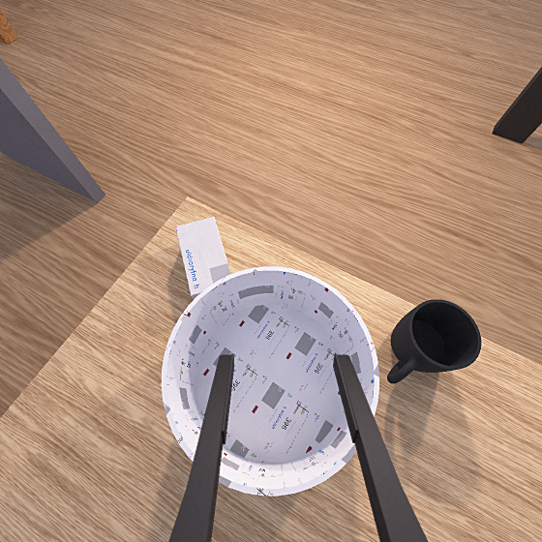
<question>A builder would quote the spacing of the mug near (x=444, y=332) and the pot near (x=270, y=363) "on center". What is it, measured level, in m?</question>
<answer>0.205 meters.</answer>
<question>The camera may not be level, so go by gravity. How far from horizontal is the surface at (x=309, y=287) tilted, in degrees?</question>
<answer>90 degrees.</answer>
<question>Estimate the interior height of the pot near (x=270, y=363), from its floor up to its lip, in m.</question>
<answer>0.112 meters.</answer>
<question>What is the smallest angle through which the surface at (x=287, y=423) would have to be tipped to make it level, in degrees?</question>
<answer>0 degrees.</answer>
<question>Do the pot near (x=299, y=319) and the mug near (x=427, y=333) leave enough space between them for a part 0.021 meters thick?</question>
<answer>Yes.</answer>
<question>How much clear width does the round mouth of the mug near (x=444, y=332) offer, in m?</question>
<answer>0.074 meters.</answer>
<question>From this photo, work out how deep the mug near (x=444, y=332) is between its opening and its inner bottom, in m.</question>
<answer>0.064 meters.</answer>
